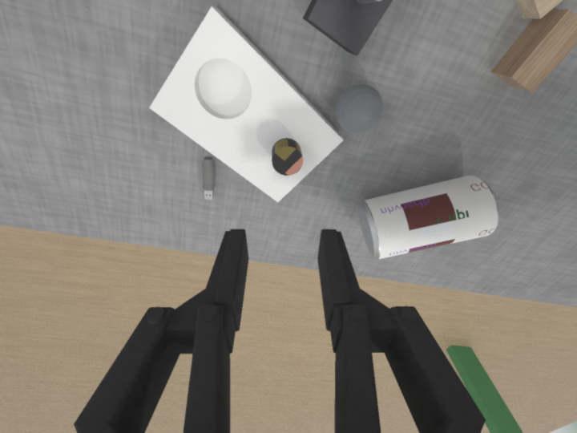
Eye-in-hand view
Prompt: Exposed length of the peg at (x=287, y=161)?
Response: ~2.0 centimetres.

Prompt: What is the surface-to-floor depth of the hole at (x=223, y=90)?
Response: ~1.1 centimetres.

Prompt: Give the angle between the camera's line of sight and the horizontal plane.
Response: ~53°.

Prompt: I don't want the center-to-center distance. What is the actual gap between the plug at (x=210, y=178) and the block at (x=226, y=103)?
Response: ~1.1 centimetres.

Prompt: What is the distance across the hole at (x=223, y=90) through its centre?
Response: ~4.6 centimetres.

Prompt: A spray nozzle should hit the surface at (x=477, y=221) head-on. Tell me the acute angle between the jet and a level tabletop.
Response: ~75°.

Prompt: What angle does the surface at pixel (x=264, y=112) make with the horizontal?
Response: ~0°.

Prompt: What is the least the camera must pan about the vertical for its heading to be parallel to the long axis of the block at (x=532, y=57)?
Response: ~31°.

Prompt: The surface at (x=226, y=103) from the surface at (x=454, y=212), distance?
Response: ~23.5 centimetres.

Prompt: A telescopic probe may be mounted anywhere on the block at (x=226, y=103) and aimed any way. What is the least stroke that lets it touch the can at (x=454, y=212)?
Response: ~6.8 centimetres.

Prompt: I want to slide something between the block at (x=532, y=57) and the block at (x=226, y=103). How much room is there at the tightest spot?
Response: ~14.0 centimetres.

